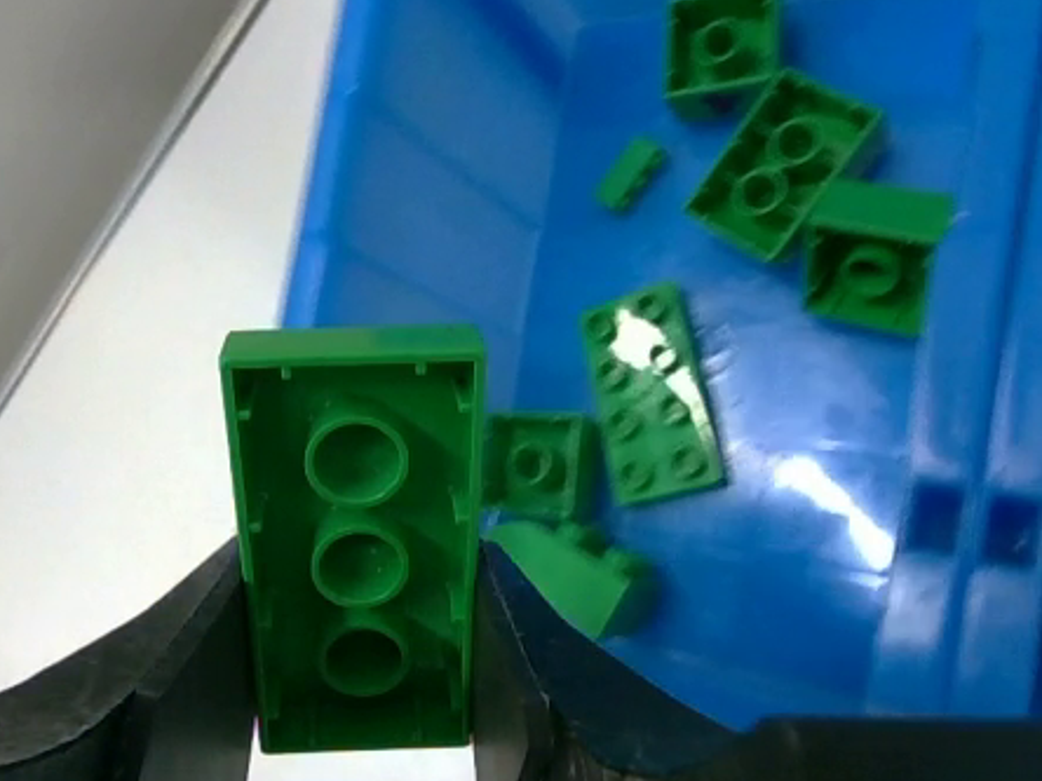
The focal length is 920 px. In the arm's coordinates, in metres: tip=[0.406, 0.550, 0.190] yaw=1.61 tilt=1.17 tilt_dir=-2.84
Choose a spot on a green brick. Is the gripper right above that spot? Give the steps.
Green brick: at (658, 437)
Spot straight below the gripper: (630, 600)
Error right in the image: about 0.006 m
Error up in the image: about 0.048 m
Image right, in the arm's axes = (cos(yaw), sin(yaw)) = (cos(1.61), sin(1.61)) = (-0.039, 0.999)
Image up, in the arm's axes = (-sin(yaw), cos(yaw)) = (-0.999, -0.039)
Move = error right * image right + error up * image up = 0.006 * (-0.039, 0.999) + 0.048 * (-0.999, -0.039) = (-0.048, 0.004) m
Target = tip + move = (0.406, 0.550) + (-0.048, 0.004) = (0.358, 0.554) m
Length of the move = sqrt((-0.048)^2 + 0.004^2) = 0.048 m
Lined up (within 0.02 m)? 0.048 >= 0.02, so no
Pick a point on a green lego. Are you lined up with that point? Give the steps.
Green lego: at (357, 425)
Spot straight below the gripper: (630, 600)
Error right in the image: about 0.018 m (as if seen from straight overhead; perspective puts the point's pixel left of the landing spot)
Error up in the image: about 0.014 m
Image right, in the arm's axes = (cos(yaw), sin(yaw)) = (cos(1.61), sin(1.61)) = (-0.039, 0.999)
Image up, in the arm's axes = (-sin(yaw), cos(yaw)) = (-0.999, -0.039)
Move = error right * image right + error up * image up = 0.018 * (-0.039, 0.999) + 0.014 * (-0.999, -0.039) = (-0.015, 0.017) m
Target = tip + move = (0.406, 0.550) + (-0.015, 0.017) = (0.391, 0.567) m
Length of the move = sqrt((-0.015)^2 + 0.017^2) = 0.023 m
Lined up (within 0.02 m)? 0.023 >= 0.02, so no
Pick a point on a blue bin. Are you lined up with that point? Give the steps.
Blue bin: at (857, 573)
Spot straight below the gripper: (630, 600)
Error right in the image: about 0.054 m
Error up in the image: about 0.007 m
Image right, in the arm's axes = (cos(yaw), sin(yaw)) = (cos(1.61), sin(1.61)) = (-0.039, 0.999)
Image up, in the arm's axes = (-sin(yaw), cos(yaw)) = (-0.999, -0.039)
Move = error right * image right + error up * image up = 0.054 * (-0.039, 0.999) + 0.007 * (-0.999, -0.039) = (-0.009, 0.054) m
Target = tip + move = (0.406, 0.550) + (-0.009, 0.054) = (0.397, 0.604) m
Length of the move = sqrt((-0.009)^2 + 0.054^2) = 0.055 m
Lined up (within 0.02 m)? 0.055 >= 0.02, so no
